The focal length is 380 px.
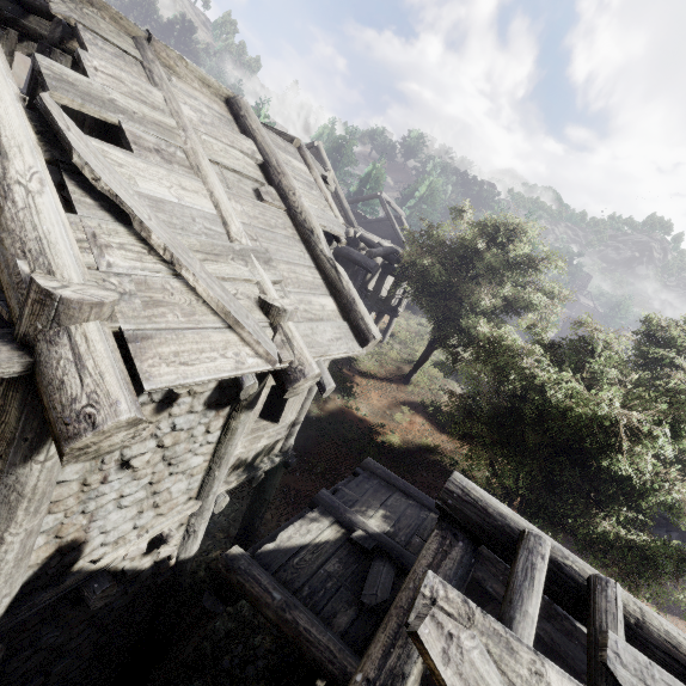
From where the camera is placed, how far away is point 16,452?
3102mm

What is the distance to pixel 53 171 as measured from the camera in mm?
5447

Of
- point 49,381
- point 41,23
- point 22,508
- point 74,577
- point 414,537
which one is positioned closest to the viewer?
point 49,381

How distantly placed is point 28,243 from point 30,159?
37.5 inches

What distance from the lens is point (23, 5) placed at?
8.03 m

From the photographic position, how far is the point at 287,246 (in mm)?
6667

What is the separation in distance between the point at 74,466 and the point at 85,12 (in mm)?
6330

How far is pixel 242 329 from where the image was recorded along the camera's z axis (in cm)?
442

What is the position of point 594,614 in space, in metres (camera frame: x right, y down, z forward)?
(1.91, 2.06, 2.93)

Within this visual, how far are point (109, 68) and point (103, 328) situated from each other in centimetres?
448

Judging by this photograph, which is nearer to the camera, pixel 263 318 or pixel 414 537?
pixel 263 318

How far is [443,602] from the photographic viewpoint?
267 cm

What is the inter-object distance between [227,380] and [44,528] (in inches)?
89.4

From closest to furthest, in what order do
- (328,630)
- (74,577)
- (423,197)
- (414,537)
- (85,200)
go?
(85,200) → (74,577) → (328,630) → (414,537) → (423,197)

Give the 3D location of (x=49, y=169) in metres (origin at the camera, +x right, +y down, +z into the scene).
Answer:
(-4.15, -2.47, 5.43)

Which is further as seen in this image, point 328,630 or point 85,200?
point 328,630

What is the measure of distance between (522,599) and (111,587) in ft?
14.7

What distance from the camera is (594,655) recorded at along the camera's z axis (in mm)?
2756

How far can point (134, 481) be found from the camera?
14.9 ft

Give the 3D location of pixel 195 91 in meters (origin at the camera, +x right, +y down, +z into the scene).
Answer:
(-2.75, -4.71, 7.07)

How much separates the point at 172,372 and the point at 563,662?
9.08 meters

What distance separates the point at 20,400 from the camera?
2.98 meters

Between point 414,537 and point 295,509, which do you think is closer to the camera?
point 414,537
